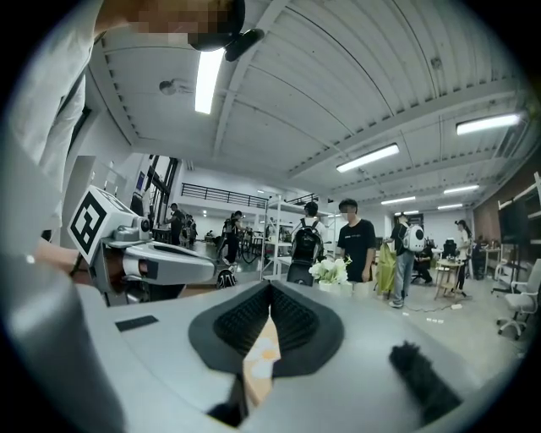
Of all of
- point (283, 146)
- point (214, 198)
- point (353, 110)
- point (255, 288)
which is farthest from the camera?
point (214, 198)

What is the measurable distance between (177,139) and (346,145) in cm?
318.7

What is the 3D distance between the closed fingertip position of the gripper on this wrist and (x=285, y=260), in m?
2.256

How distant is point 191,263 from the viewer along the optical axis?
0.375 ft

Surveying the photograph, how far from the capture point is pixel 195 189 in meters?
5.549

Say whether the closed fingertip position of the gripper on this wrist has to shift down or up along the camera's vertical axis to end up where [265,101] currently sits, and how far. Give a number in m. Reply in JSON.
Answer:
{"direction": "up", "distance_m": 1.611}

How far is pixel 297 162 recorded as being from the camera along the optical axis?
2.849 m

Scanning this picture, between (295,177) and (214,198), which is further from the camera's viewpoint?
(214,198)

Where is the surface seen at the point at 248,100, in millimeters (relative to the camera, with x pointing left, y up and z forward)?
(320, 1516, 1283)

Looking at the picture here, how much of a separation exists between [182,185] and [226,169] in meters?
4.275

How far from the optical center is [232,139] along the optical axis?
2133 millimetres

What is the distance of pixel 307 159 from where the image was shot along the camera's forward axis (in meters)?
2.667

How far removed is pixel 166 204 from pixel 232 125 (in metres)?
5.434

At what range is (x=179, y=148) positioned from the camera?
2078mm

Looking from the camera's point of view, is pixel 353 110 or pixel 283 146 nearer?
pixel 353 110

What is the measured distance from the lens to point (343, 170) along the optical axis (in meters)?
2.256

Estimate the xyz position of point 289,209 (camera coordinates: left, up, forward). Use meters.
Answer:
(-0.370, 0.186, 2.936)

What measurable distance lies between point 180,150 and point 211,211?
3.946 meters

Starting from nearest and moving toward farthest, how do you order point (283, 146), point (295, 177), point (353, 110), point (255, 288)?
point (255, 288)
point (353, 110)
point (283, 146)
point (295, 177)

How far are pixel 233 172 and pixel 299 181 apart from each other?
1.846 m

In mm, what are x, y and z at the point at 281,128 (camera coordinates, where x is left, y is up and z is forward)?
(-122, 1471, 1863)

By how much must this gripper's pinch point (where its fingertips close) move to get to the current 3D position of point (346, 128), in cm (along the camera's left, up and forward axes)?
(-118.8, 149.5, 155.4)

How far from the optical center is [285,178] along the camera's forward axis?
10.882ft

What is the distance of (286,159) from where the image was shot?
2740mm

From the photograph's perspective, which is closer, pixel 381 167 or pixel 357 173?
pixel 381 167

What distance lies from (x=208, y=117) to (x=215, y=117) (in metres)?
0.127

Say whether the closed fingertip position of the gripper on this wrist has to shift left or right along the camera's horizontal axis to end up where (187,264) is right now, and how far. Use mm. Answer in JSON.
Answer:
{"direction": "left", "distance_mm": 82}
